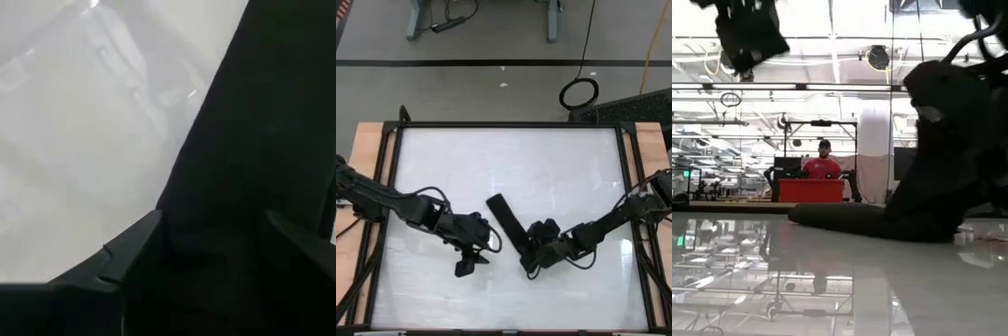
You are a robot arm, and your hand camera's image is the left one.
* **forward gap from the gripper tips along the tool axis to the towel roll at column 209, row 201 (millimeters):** 14
